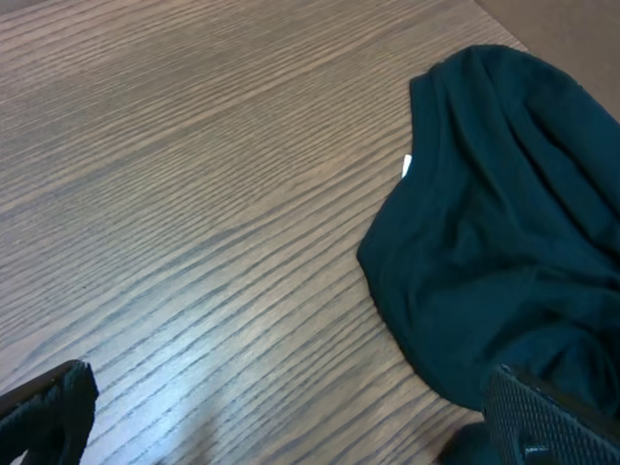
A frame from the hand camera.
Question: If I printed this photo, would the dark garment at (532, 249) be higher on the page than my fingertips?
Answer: yes

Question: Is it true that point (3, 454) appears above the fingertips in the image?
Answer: no

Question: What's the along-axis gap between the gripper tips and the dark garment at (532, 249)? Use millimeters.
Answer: 174mm

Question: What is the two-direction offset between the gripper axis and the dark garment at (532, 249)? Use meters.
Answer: 0.159m right, 0.054m down

